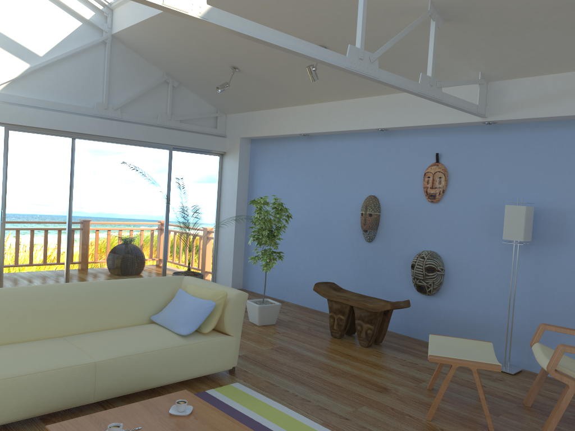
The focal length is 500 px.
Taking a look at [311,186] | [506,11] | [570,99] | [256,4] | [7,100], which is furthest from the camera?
[311,186]

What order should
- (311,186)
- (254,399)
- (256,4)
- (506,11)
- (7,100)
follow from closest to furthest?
(254,399), (506,11), (256,4), (7,100), (311,186)

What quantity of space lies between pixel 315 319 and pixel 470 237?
202 cm

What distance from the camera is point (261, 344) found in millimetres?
4674

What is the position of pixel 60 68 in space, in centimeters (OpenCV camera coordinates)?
(-263, -170, 578)

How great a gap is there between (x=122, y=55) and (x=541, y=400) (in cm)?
582

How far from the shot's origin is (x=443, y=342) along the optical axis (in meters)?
3.67

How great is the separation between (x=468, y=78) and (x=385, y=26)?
95 cm

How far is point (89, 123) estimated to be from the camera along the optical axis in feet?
19.5

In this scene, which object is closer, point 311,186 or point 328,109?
point 328,109

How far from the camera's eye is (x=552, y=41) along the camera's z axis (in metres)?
3.76

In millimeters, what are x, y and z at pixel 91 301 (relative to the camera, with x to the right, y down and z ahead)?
(-1452, 638, 3685)

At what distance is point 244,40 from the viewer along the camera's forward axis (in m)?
5.22

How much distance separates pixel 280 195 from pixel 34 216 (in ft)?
9.90

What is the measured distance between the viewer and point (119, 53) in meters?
6.24

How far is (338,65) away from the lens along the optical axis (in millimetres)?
3078

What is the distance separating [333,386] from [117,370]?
1575 mm

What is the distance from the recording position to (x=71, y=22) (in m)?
5.82

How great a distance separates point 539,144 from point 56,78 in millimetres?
5161

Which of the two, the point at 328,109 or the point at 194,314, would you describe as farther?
the point at 328,109

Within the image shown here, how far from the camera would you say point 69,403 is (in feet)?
9.65

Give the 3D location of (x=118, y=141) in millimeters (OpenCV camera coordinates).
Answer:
(-2128, -935, 6258)

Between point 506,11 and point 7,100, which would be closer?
point 506,11
